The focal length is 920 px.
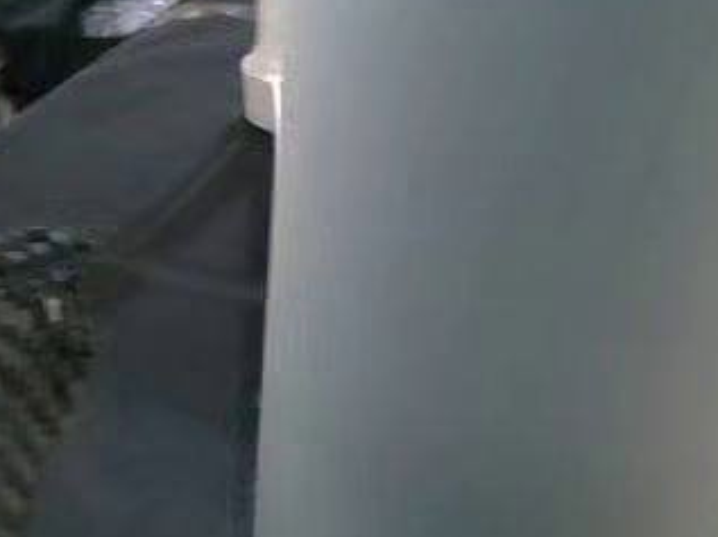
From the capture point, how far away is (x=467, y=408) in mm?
63

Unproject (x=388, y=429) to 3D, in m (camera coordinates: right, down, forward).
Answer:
(0.002, 0.011, 0.065)

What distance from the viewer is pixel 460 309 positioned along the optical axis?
62mm

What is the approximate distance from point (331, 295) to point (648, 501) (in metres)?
0.025

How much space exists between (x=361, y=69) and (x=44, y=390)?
43mm

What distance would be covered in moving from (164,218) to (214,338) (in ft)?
0.376

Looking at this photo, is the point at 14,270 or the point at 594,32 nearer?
the point at 594,32

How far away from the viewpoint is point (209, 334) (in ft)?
1.419

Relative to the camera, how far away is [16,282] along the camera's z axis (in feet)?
0.274

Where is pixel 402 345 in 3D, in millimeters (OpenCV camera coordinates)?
(3, 5, 63)

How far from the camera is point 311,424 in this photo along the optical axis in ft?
0.225

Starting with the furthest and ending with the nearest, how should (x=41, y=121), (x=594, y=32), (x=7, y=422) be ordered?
(x=41, y=121), (x=7, y=422), (x=594, y=32)

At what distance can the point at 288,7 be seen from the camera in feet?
0.224

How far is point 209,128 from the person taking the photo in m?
0.620

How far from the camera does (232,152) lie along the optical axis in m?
0.591

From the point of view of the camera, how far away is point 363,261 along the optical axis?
6.3 cm

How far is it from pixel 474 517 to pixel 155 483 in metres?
0.303

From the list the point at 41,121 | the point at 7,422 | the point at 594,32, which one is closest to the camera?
the point at 594,32

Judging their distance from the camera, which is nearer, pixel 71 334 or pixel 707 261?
pixel 707 261

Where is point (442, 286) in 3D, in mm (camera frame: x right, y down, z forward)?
(5, 1, 61)

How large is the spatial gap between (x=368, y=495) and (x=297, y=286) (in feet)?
0.052
